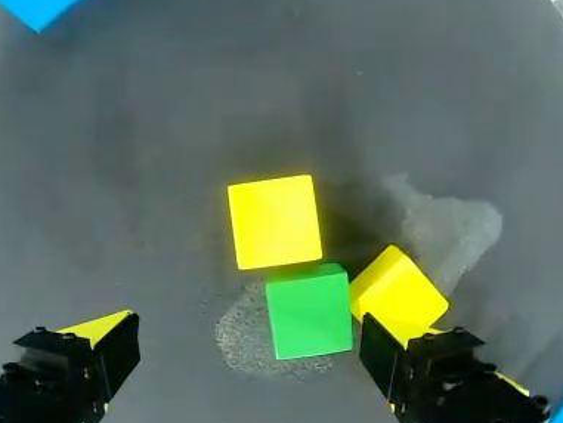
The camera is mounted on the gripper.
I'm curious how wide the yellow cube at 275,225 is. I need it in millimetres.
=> Looks like 29 millimetres.
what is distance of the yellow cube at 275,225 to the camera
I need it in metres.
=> It's roughly 0.104 metres from the lens.
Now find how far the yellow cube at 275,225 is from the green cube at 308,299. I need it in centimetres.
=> The distance is about 2.7 centimetres.
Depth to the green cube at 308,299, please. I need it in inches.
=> Its depth is about 4.0 inches.
